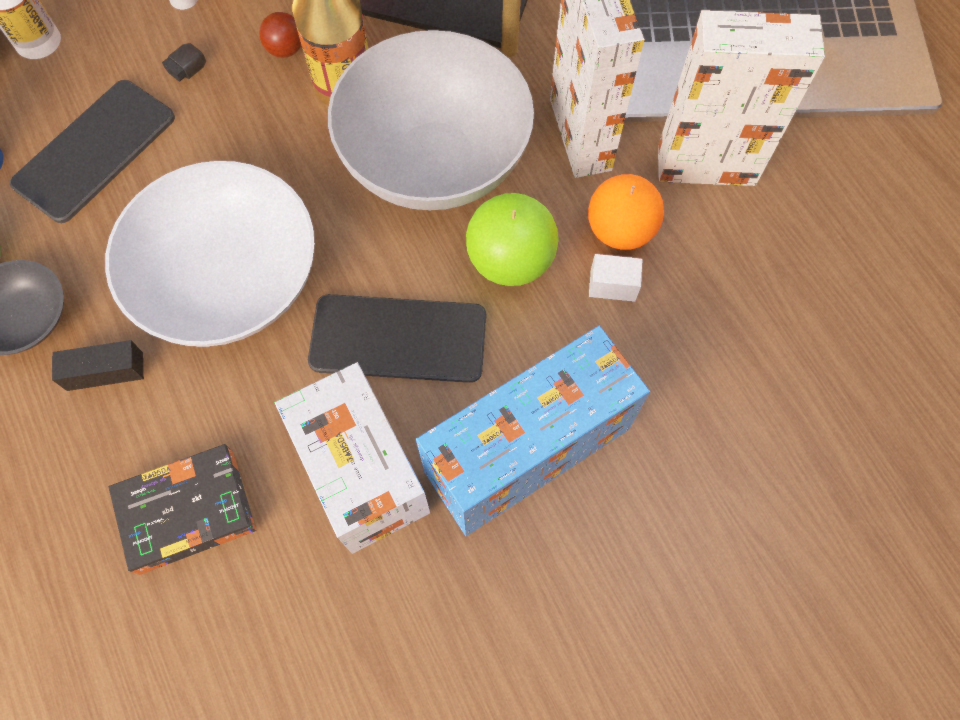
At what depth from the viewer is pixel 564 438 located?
621 mm

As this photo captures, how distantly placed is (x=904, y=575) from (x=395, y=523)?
15.98 inches

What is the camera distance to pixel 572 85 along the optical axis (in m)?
0.753

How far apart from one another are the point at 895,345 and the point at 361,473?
478mm

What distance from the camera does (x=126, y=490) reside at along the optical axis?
68.3 centimetres

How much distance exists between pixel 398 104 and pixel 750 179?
342 mm

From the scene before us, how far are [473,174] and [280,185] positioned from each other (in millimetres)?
179

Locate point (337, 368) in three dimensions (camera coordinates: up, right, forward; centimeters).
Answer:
(-0.7, -12.3, 74.0)

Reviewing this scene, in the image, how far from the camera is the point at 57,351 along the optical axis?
0.725 m

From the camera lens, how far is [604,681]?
65.5 centimetres

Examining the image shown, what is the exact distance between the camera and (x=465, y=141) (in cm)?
82.9

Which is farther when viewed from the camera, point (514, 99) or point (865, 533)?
point (514, 99)

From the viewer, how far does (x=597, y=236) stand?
77.0 cm

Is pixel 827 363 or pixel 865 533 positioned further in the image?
pixel 827 363

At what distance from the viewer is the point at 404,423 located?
730 mm

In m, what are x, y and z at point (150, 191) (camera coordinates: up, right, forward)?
(0.150, -0.293, 0.765)

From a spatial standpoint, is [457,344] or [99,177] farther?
[99,177]

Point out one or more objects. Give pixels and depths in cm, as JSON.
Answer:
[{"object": "block", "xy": [97, 365], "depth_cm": 72.0}]
